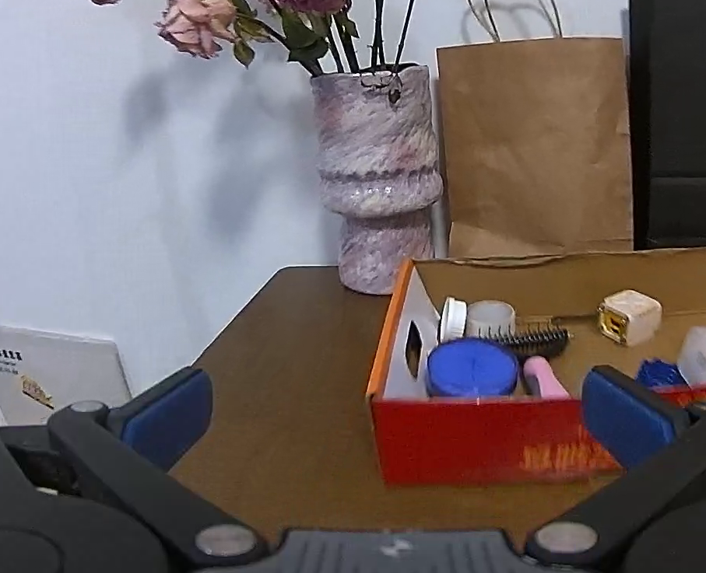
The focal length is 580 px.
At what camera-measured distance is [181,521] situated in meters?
0.067

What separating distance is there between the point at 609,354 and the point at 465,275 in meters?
0.151

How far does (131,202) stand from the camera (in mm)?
809

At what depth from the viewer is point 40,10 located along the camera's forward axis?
725 mm

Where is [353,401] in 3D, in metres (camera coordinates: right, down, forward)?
(0.000, 0.091, 0.452)

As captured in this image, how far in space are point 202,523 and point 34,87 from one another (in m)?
0.923

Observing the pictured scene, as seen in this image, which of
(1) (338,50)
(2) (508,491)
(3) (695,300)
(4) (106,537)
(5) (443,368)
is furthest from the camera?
(1) (338,50)

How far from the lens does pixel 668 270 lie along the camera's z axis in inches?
19.14

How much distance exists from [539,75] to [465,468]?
0.411m

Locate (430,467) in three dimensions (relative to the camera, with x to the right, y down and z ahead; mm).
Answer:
(46, 112, 342)

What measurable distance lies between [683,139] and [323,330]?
0.403m

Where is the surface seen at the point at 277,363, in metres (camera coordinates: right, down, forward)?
(-0.068, 0.070, 0.519)

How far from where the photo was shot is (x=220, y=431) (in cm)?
42.8

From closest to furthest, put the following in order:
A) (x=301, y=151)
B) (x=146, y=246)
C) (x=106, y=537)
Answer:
(x=106, y=537)
(x=301, y=151)
(x=146, y=246)

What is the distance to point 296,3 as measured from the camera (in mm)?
451

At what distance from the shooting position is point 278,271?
0.733m

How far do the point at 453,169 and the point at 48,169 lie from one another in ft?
2.094

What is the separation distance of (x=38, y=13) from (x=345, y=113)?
1.860 feet

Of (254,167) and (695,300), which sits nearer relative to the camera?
(695,300)

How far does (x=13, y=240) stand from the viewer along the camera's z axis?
2.986ft

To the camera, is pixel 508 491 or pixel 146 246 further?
pixel 146 246

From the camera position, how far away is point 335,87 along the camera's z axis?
0.543 m

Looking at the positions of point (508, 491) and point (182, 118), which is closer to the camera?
point (508, 491)
